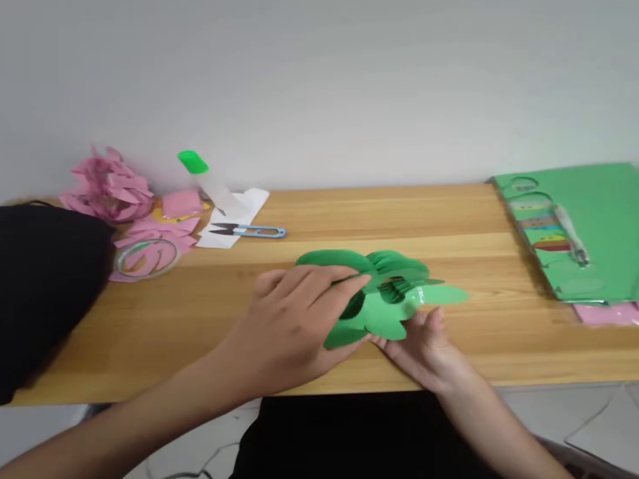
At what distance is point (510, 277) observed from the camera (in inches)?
12.71

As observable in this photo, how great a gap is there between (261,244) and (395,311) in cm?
24.0

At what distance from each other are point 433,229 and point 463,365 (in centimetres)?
24.8

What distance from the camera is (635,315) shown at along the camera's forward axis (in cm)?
26.0

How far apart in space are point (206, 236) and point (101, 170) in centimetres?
16.4

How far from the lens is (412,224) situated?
405mm

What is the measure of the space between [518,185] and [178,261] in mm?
539

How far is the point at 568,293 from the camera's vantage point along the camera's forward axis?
0.912ft

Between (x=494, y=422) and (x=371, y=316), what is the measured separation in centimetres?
15.5

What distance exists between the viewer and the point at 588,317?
26.8 cm

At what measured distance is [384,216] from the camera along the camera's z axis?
1.389 ft

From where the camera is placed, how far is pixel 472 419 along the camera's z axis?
201 millimetres

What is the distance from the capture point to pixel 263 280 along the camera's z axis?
0.205 m

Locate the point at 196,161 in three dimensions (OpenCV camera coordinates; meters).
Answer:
(-0.143, -0.121, 0.361)

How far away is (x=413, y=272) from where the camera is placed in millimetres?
254

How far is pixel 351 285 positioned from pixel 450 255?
22.5cm

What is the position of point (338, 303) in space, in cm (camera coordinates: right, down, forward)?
(1.4, 5.9, 18.2)

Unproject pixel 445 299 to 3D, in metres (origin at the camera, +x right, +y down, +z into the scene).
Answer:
(0.130, 0.082, 0.259)
